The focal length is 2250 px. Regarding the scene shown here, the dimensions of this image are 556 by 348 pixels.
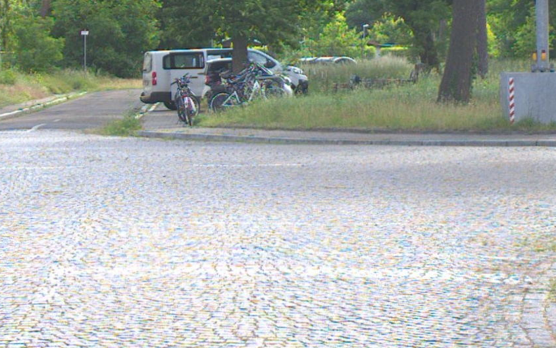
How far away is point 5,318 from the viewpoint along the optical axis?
1335cm

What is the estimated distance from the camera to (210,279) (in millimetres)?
15540

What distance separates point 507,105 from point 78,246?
30604mm

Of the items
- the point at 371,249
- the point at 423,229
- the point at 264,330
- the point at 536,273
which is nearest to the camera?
the point at 264,330

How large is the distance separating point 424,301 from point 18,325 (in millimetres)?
2830

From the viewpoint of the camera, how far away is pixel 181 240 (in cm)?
1855

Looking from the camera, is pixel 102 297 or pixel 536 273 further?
pixel 536 273

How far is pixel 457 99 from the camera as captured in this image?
48819 mm

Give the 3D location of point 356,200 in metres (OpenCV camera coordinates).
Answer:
(0.81, 0.27, 23.38)

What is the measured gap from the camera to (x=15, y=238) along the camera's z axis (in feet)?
62.8

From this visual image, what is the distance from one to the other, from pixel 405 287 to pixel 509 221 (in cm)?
546

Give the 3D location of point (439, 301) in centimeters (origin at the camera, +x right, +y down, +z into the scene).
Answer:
(103, 81, 1447)

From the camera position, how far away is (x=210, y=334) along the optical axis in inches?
489

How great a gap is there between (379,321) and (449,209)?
9.02m

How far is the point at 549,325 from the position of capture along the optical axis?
13327mm

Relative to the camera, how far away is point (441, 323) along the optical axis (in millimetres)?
13277

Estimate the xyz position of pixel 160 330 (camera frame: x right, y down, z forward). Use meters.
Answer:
(-0.65, 0.86, 12.53)

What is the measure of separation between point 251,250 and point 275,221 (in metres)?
2.92

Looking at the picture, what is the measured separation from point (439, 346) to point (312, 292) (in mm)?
2633

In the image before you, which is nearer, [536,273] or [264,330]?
[264,330]

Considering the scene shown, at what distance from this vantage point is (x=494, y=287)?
50.6 feet

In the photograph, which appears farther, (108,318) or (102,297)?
(102,297)

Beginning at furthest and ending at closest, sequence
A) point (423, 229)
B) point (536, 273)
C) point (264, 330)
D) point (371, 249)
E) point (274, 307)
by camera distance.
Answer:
point (423, 229) → point (371, 249) → point (536, 273) → point (274, 307) → point (264, 330)
